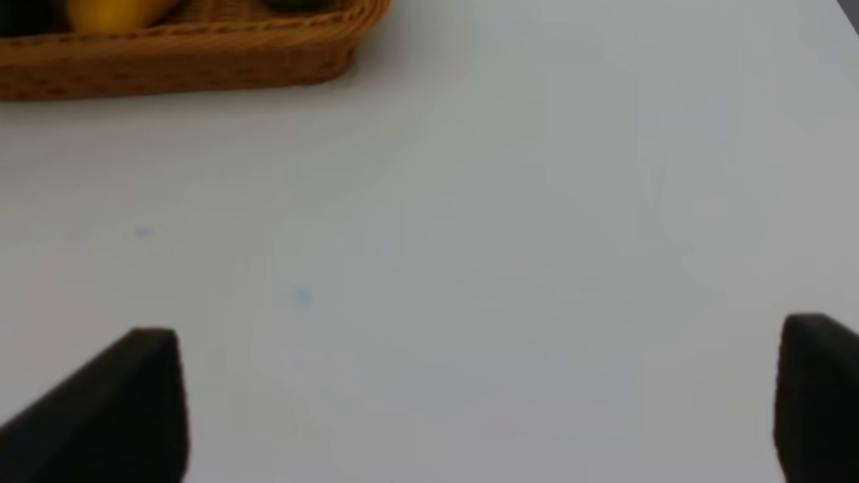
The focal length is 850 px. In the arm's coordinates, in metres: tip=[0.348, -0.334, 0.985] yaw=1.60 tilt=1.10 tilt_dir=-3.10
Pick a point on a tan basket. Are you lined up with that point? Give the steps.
Tan basket: pixel (222, 41)
Spot straight below the gripper: below the picture
Gap right in the picture ≈ -0.141 m
Gap up in the picture ≈ 0.311 m
Picture right, in the arm's axes = (cos(yaw), sin(yaw)) = (cos(1.60), sin(1.60)) = (-0.029, 1.000)
Picture up, in the arm's axes = (-sin(yaw), cos(yaw)) = (-1.000, -0.029)
Move = gap right × picture right + gap up × picture up = -0.141 × (-0.029, 1.000) + 0.311 × (-1.000, -0.029) = (-0.307, -0.150) m
New position = tip + move = (0.348, -0.334) + (-0.307, -0.150) = (0.041, -0.484) m
Distance to move = √((-0.307)² + (-0.150)²) = 0.342 m
Lined up (within 0.02 m)? 0.342 ≥ 0.02, so no
